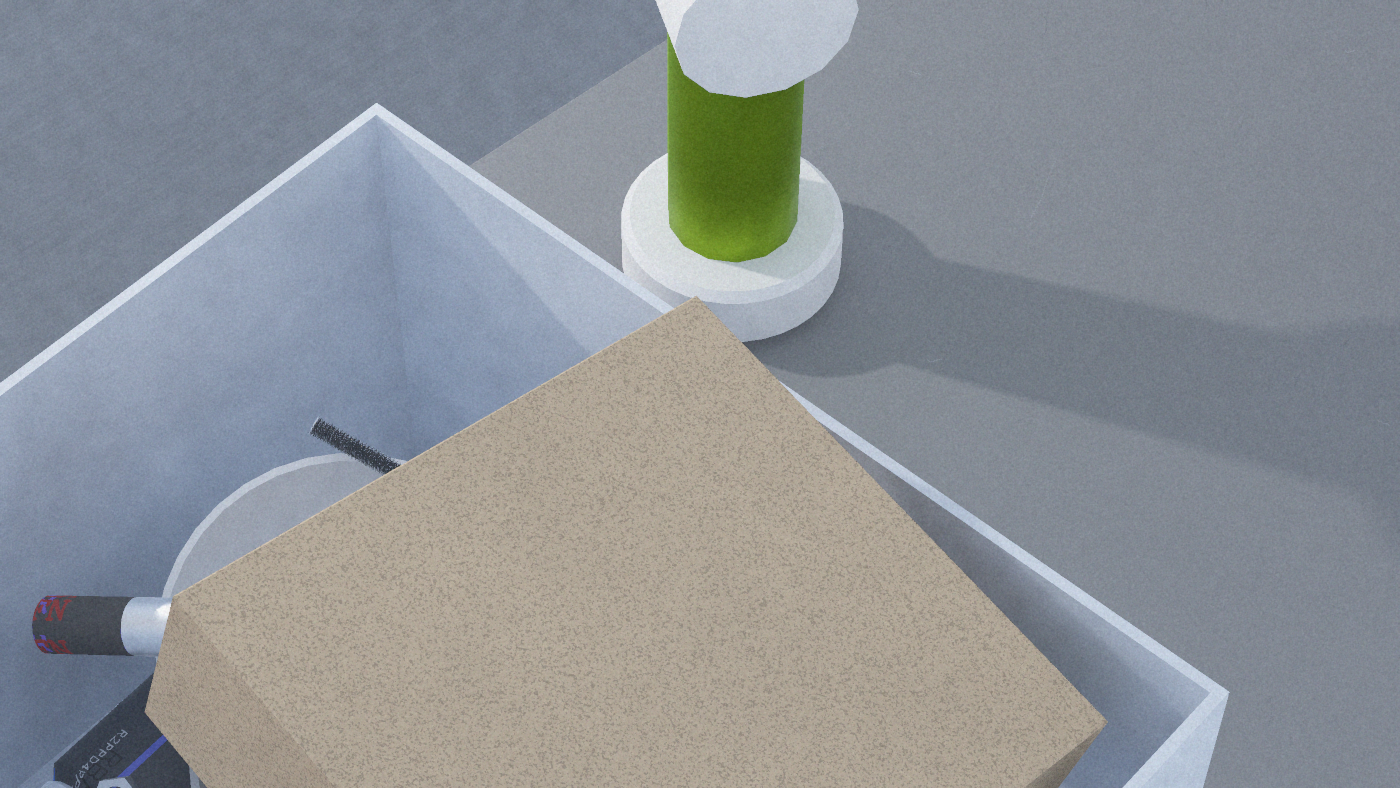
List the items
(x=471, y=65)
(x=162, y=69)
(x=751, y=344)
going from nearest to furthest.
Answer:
1. (x=751, y=344)
2. (x=162, y=69)
3. (x=471, y=65)

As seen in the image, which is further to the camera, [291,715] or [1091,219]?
[1091,219]

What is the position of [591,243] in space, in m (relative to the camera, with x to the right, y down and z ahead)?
(-0.051, -0.071, 1.363)

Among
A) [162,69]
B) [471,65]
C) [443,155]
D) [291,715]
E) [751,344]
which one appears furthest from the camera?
[471,65]

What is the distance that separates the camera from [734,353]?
3.256 feet

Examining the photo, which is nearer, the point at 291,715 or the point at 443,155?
the point at 291,715

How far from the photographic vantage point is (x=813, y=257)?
1.313 m

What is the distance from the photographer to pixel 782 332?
1.325 meters

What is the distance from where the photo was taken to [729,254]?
1307 millimetres

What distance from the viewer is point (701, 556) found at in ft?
3.076

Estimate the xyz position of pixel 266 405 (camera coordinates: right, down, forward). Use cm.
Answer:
(-17.4, 0.5, 116.3)

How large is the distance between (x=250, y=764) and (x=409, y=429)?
0.388 metres

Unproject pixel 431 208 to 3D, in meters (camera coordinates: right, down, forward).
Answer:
(-0.104, -0.072, 1.126)

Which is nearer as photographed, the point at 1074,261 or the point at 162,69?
the point at 1074,261

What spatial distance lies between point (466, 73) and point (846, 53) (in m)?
0.522

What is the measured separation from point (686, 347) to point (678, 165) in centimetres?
30.5

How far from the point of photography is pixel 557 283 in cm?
109.2

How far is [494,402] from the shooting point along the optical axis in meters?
1.192

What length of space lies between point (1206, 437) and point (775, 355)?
0.648 ft

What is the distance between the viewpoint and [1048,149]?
55.24 inches

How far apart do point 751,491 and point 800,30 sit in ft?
0.958

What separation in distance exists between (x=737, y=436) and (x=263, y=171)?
35.92 inches

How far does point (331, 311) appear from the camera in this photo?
1.162 metres
